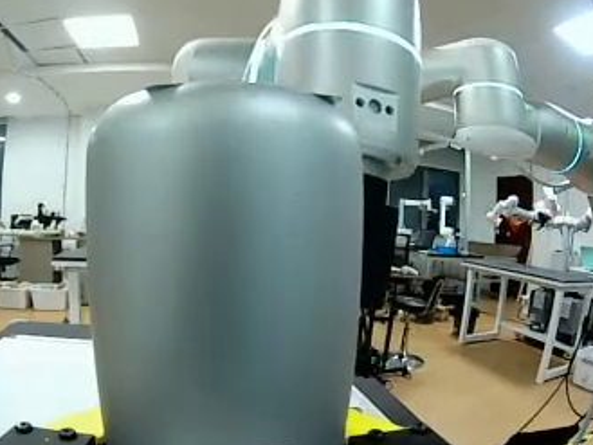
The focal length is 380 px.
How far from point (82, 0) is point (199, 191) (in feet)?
10.14

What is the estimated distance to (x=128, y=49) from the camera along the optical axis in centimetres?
320.5

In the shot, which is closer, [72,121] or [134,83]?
[134,83]

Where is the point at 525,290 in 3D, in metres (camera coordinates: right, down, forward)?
(3.728, 0.953, 5.264)

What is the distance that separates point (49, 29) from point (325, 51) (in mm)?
3452

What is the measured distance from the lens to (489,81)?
507 millimetres

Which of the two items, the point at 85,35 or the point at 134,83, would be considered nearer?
the point at 85,35

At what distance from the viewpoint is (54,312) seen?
3061mm

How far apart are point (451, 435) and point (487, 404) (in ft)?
1.64

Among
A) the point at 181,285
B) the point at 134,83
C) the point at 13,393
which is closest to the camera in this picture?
the point at 181,285

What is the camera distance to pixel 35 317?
2786mm

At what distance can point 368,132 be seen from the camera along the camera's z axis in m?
0.20

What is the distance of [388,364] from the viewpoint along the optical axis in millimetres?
2479

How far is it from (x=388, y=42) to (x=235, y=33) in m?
3.35

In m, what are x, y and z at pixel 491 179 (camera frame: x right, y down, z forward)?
(3.237, -0.775, 5.706)

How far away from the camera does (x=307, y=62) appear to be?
0.679 ft

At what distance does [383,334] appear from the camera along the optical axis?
121.67 inches

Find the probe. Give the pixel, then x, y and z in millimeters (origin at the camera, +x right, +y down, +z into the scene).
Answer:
[224,298], at (-12, 13, 63)
